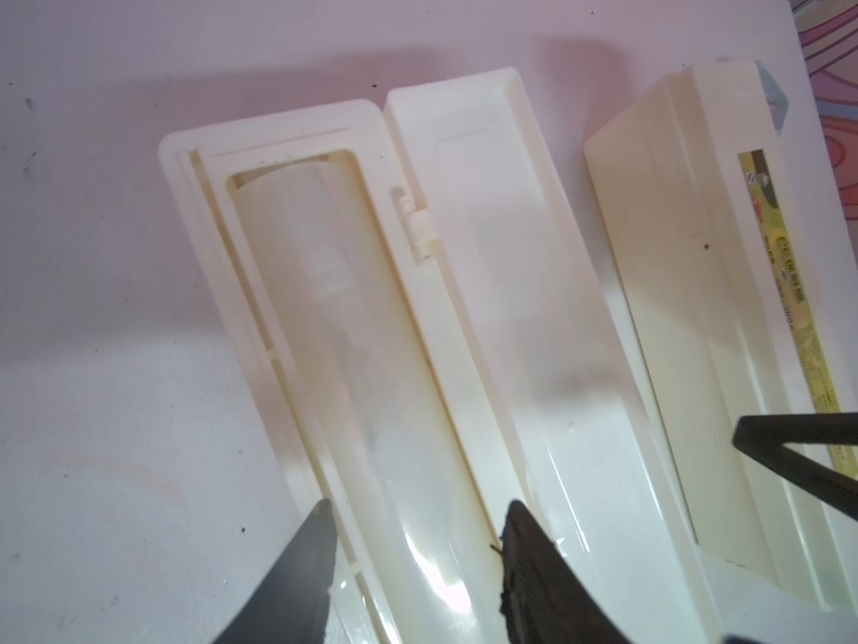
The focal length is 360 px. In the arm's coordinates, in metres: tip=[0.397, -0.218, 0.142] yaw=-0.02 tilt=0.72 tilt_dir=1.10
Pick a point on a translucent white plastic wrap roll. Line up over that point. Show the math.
Translucent white plastic wrap roll: at (304, 213)
Going straight down, the gripper lands at: (339, 443)
Error right in the image: about -0.031 m
Error up in the image: about 0.094 m
Image right, in the arm's axes = (cos(yaw), sin(yaw)) = (cos(-0.02), sin(-0.02)) = (1.000, -0.020)
Image up, in the arm's axes = (-sin(yaw), cos(yaw)) = (0.020, 1.000)
Move = error right * image right + error up * image up = -0.031 * (1.000, -0.020) + 0.094 * (0.020, 1.000) = (-0.029, 0.095) m
Goal = tip + move = (0.397, -0.218) + (-0.029, 0.095) = (0.368, -0.123) m
Length of the move = sqrt((-0.029)^2 + 0.095^2) = 0.099 m
Lined up to begin with (within 0.02 m)? 0.099 >= 0.02, so no
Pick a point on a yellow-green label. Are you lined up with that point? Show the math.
Yellow-green label: at (754, 164)
Going straight down, the gripper lands at: (339, 443)
Error right in the image: about 0.246 m
Error up in the image: about 0.164 m
Image right, in the arm's axes = (cos(yaw), sin(yaw)) = (cos(-0.02), sin(-0.02)) = (1.000, -0.020)
Image up, in the arm's axes = (-sin(yaw), cos(yaw)) = (0.020, 1.000)
Move = error right * image right + error up * image up = 0.246 * (1.000, -0.020) + 0.164 * (0.020, 1.000) = (0.249, 0.159) m
Goal = tip + move = (0.397, -0.218) + (0.249, 0.159) = (0.646, -0.059) m
Length of the move = sqrt(0.249^2 + 0.159^2) = 0.295 m
Lined up (within 0.02 m)? 0.295 >= 0.02, so no
